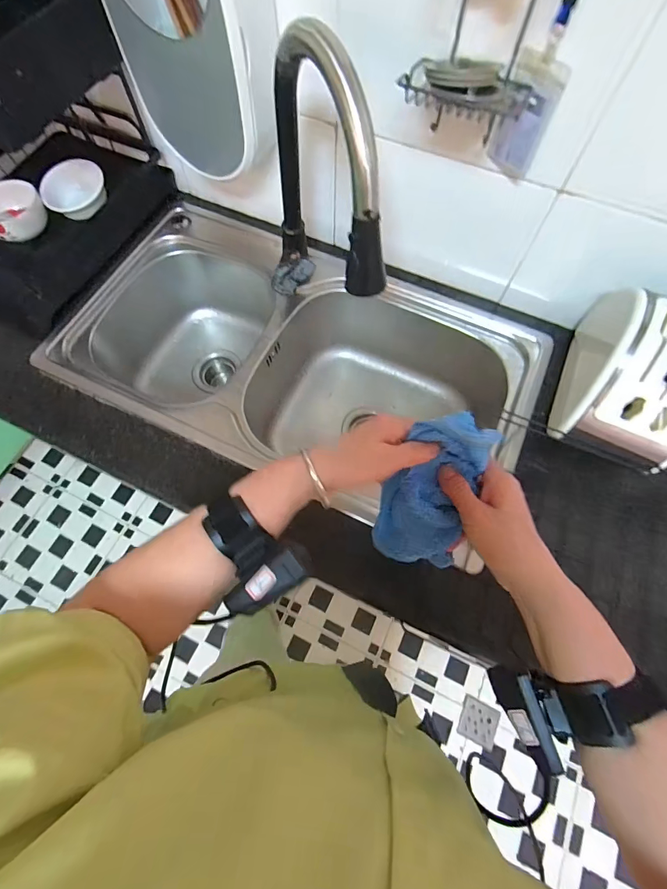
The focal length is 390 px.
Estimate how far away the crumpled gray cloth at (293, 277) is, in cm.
63.8
